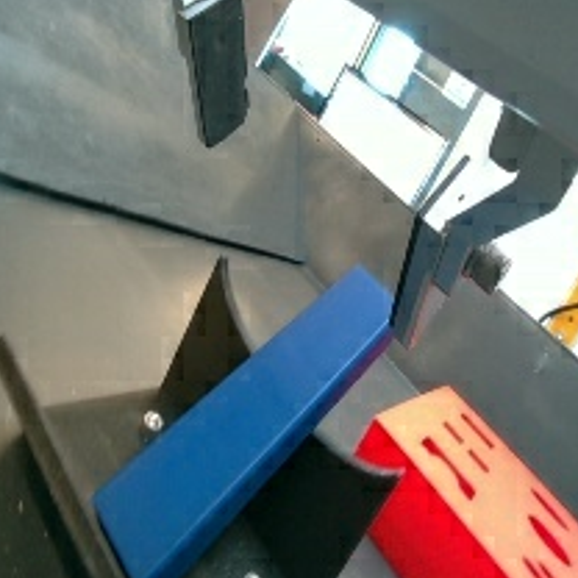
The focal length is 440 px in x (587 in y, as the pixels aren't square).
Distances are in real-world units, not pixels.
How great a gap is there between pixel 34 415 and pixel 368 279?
15.6cm

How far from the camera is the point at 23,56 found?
318mm

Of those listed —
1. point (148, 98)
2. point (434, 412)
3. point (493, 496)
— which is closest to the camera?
point (493, 496)

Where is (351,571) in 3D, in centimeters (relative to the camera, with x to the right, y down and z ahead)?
(3.6, 12.1, 24.7)

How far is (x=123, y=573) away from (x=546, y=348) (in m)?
0.551

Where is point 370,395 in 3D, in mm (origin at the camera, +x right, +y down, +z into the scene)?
(88, 86, 466)

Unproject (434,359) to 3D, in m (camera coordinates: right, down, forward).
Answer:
(0.196, 0.071, 0.582)

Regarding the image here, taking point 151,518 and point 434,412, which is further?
point 434,412

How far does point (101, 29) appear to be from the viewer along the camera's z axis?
385 millimetres

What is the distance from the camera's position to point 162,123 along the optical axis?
43.7 centimetres

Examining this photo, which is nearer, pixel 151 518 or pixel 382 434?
pixel 151 518

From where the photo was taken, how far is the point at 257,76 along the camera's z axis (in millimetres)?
618

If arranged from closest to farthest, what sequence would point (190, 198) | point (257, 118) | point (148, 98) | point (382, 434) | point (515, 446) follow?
point (382, 434) → point (148, 98) → point (190, 198) → point (515, 446) → point (257, 118)

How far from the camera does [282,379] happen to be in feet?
0.607

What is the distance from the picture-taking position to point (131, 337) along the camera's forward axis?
0.892 ft

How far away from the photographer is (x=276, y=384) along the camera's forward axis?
0.183 metres

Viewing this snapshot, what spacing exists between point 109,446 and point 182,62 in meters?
0.374

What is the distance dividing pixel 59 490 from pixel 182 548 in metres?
0.041

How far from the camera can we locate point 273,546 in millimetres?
203

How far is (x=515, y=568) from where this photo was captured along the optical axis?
0.824 feet

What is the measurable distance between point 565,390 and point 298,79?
330.8 centimetres

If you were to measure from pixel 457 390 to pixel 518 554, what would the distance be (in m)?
0.309

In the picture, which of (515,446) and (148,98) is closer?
(148,98)
